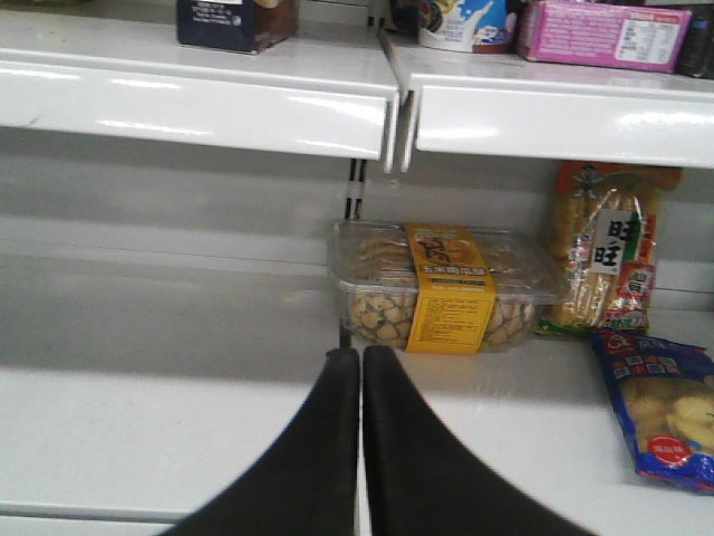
Question: Quick one: depth of the yellow paper label at <441, 286>? Use centimeters. Digits only.
Answer: 53

Question: Estimate how far from the lens the surface at <105, 70> is. Use centimeters. Digits only.
Answer: 26

Question: Who's closer to the camera, the surface at <273, 25> or the surface at <658, 236>?
Answer: surface at <273, 25>

Question: How far do you reckon the surface at <245, 132> is from the yellow paper label at <441, 286>? Use centimeters. Digits only.
Answer: 32

Question: Is the surface at <598, 433> at a shallower depth than the surface at <330, 172>? Write 1 for yes and 0 for no.
Answer: 1

Question: depth of the surface at <245, 132>
Use centimeters. Digits only.
Answer: 25

Question: Guess how far the surface at <277, 293> is from the lens. Use centimeters. Digits only.
Answer: 66

Question: Checking: how far is the surface at <598, 433> from the surface at <658, 236>? Use centimeters. Digits only.
Answer: 26

